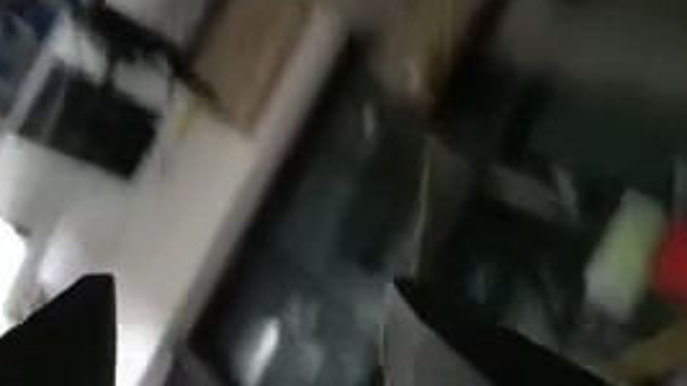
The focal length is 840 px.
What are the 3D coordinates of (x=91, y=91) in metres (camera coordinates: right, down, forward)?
(-0.952, -0.384, 3.033)

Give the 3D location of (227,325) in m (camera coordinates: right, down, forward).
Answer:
(-0.753, 0.847, 5.312)

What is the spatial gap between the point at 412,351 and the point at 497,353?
0.070 feet

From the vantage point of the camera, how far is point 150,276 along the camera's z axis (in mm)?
5581

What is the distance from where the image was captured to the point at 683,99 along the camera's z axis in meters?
3.73

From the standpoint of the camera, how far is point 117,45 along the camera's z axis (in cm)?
304.5

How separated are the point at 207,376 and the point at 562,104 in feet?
8.66

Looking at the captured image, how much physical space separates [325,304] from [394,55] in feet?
4.88

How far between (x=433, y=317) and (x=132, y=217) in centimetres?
591.3

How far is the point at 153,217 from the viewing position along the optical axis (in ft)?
18.88

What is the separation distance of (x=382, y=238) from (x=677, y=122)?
169.8cm

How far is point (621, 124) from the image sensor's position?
3.87m

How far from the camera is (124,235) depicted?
5778mm

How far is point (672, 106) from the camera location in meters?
3.73

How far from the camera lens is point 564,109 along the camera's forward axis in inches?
162.08

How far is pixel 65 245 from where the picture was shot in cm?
557.5

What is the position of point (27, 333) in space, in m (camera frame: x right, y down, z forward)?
(-0.032, 0.014, 0.080)

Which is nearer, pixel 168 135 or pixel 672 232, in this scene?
pixel 672 232

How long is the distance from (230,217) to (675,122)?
111.16 inches
